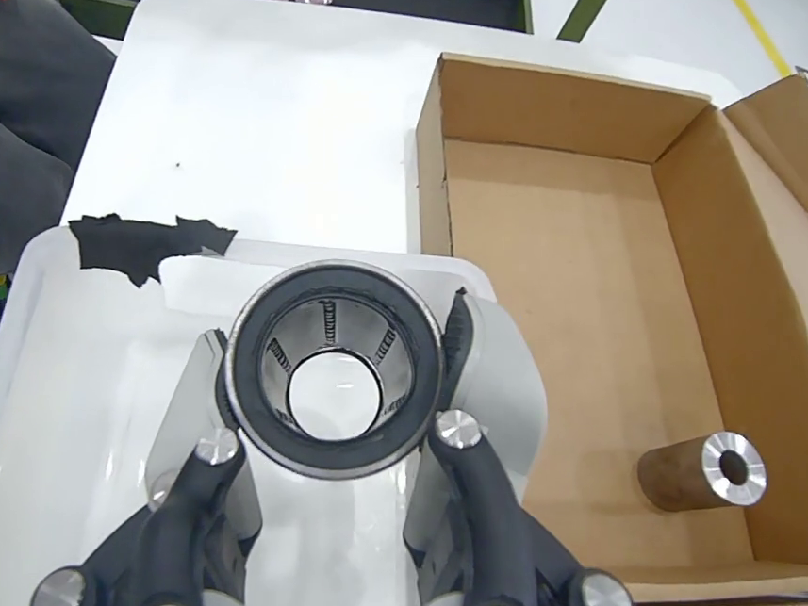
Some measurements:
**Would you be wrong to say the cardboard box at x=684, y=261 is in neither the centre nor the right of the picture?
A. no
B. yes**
B. yes

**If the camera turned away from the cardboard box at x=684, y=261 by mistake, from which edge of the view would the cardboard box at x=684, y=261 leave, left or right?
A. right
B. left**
A. right

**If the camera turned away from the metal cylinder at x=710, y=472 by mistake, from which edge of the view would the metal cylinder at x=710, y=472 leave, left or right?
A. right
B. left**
A. right

